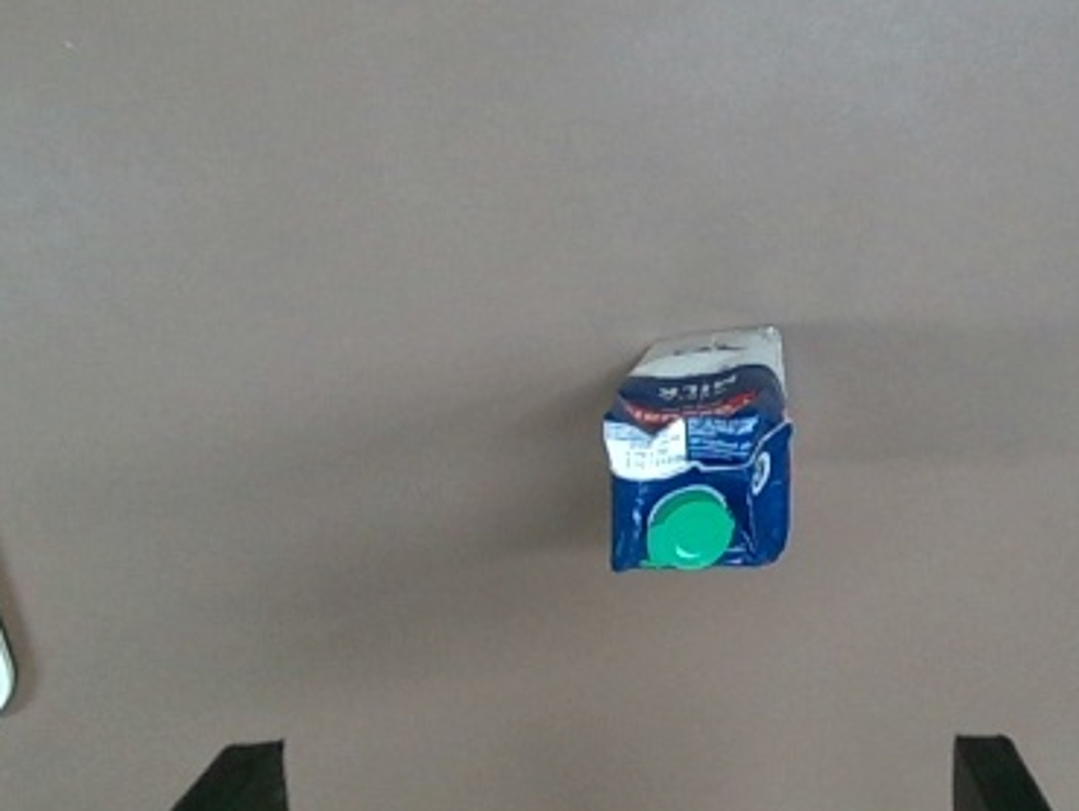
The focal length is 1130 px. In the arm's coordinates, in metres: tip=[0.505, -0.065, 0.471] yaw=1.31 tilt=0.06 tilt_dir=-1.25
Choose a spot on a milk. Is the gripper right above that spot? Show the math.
Milk: pixel (698, 462)
Spot straight below the gripper: (711, 325)
Offset right in the picture ≈ 0.000 m
Offset up in the picture ≈ -0.027 m
Picture right, in the arm's axes = (cos(yaw), sin(yaw)) = (cos(1.31), sin(1.31)) = (0.258, 0.966)
Picture up, in the arm's axes = (-sin(yaw), cos(yaw)) = (-0.966, 0.258)
Move = offset right * picture right + offset up * picture up = 0.000 * (0.258, 0.966) + (-0.027) * (-0.966, 0.258) = (0.026, -0.007) m
Target = tip + move = (0.505, -0.065) + (0.026, -0.007) = (0.531, -0.072) m
Distance to move = sqrt(0.026^2 + (-0.007)^2) = 0.027 m
Lined up (within 0.02 m)? 0.027 >= 0.02, so no
